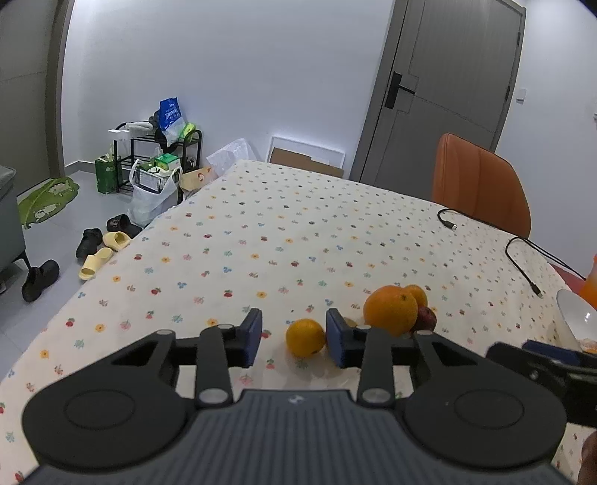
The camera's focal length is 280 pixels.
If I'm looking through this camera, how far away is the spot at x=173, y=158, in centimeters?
141.6 cm or so.
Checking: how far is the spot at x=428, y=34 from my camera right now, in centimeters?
Looks like 110.3 cm.
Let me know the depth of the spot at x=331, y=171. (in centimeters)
Around 159.5 cm.
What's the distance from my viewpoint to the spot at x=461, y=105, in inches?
Maybe 50.8 in.
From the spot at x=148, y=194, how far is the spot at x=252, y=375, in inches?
Approximately 59.6 in.
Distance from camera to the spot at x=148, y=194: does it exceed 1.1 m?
yes
